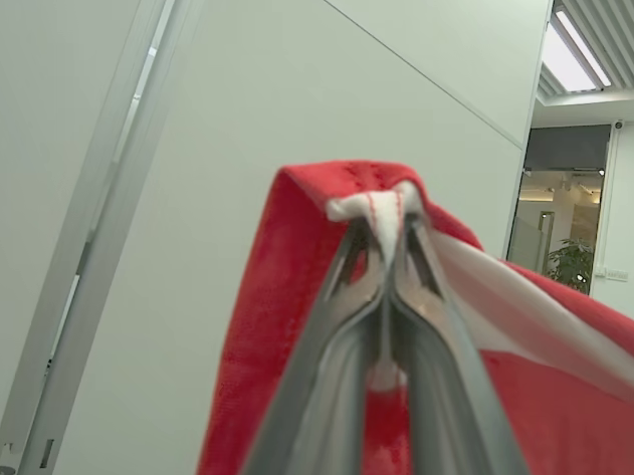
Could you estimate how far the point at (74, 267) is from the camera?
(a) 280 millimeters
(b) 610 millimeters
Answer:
(b) 610 millimeters
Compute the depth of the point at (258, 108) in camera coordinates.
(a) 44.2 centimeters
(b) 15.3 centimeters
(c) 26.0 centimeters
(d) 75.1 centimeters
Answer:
(d) 75.1 centimeters
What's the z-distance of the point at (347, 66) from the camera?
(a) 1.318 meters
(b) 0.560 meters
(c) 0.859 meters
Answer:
(c) 0.859 meters
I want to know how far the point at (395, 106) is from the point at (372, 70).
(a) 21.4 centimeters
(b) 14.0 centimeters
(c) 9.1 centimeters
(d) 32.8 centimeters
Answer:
(c) 9.1 centimeters
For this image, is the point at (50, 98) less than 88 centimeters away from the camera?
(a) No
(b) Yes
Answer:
(b) Yes
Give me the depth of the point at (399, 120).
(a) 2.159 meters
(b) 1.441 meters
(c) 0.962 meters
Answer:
(c) 0.962 meters
